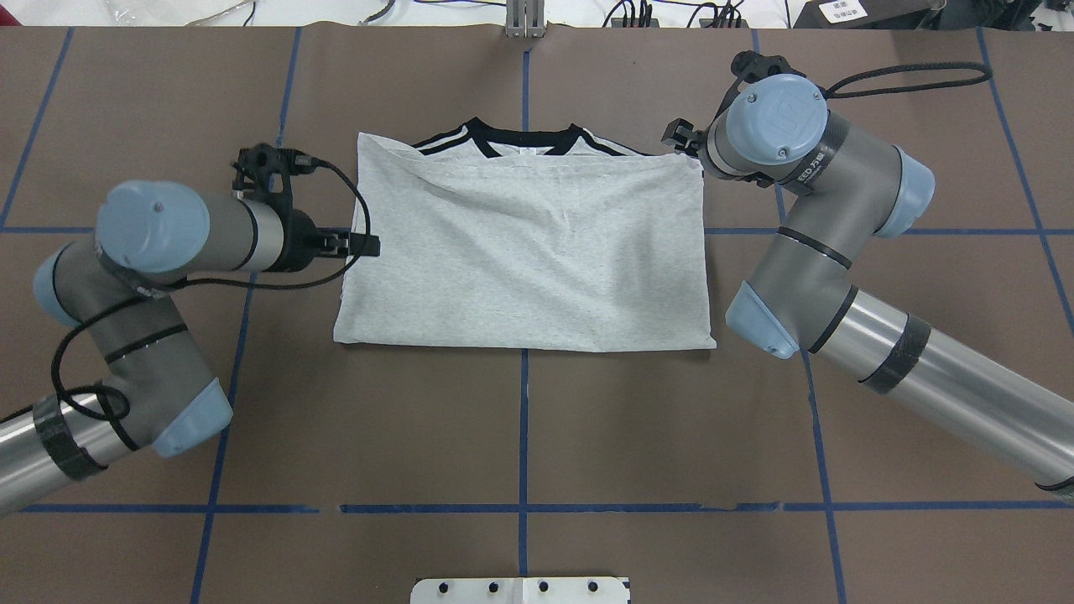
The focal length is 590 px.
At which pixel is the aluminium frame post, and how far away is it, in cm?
(523, 18), 99.1 cm
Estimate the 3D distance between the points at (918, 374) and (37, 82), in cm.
133.1
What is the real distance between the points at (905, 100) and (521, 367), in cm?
79.3
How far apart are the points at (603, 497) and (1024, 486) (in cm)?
55.5
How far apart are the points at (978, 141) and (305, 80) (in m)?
1.124
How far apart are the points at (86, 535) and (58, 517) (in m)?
0.045
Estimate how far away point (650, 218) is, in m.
0.895
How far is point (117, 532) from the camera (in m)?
0.738
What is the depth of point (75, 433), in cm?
51.5
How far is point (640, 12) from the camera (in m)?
1.127
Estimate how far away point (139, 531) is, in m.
0.737
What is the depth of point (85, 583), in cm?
71.6
